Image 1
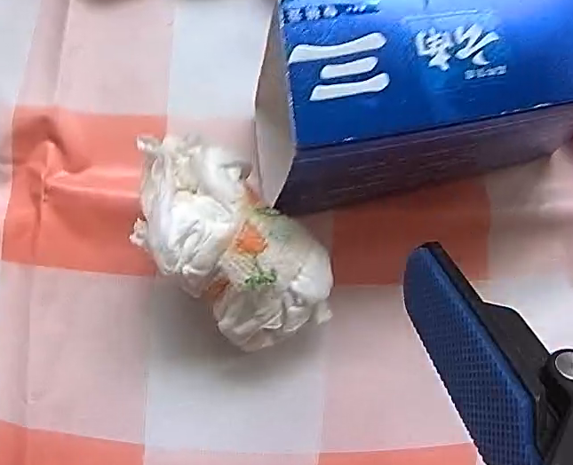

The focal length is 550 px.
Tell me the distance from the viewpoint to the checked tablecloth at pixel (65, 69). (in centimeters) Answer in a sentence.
The picture puts the checked tablecloth at pixel (65, 69) at a depth of 17.4 centimetres.
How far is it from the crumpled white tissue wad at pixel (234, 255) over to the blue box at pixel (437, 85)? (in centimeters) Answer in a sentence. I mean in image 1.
As the crow flies, the crumpled white tissue wad at pixel (234, 255) to the blue box at pixel (437, 85) is 6.5 centimetres.
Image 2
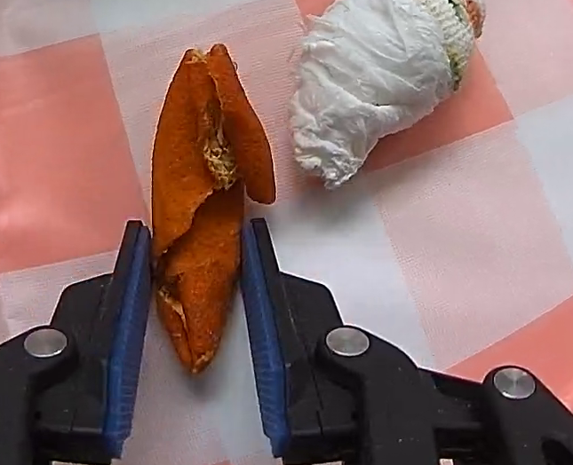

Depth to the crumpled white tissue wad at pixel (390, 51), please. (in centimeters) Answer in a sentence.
The picture puts the crumpled white tissue wad at pixel (390, 51) at a depth of 12.0 centimetres.
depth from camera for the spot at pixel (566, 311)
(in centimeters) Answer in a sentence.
Judging by eye, the spot at pixel (566, 311) is 14.8 centimetres from the camera.
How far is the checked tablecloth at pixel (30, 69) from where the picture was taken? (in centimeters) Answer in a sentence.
The checked tablecloth at pixel (30, 69) lies at roughly 12.4 centimetres from the camera.
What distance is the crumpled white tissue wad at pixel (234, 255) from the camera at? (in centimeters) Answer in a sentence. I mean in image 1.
The crumpled white tissue wad at pixel (234, 255) lies at roughly 13.8 centimetres from the camera.
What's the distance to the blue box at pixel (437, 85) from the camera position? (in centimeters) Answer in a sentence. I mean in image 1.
The camera is separated from the blue box at pixel (437, 85) by 12.6 centimetres.
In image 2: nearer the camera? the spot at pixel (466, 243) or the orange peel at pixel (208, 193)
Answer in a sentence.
Measured from the camera, the closer of the spot at pixel (466, 243) and the orange peel at pixel (208, 193) is the orange peel at pixel (208, 193).
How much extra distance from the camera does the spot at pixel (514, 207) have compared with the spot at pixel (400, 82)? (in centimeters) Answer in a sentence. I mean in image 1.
The camera's distance to the spot at pixel (514, 207) is greater than its distance to the spot at pixel (400, 82) by 5.8 centimetres.
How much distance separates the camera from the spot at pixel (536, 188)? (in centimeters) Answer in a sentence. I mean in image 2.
Relative to the camera, the spot at pixel (536, 188) sits at a depth of 15.4 centimetres.
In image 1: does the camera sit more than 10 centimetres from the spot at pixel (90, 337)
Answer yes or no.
Yes.
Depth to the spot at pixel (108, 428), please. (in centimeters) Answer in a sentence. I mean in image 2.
Judging by eye, the spot at pixel (108, 428) is 7.3 centimetres from the camera.
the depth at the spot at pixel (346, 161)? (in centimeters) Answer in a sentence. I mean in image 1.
From where the picture was taken, the spot at pixel (346, 161) is about 13.2 centimetres away.
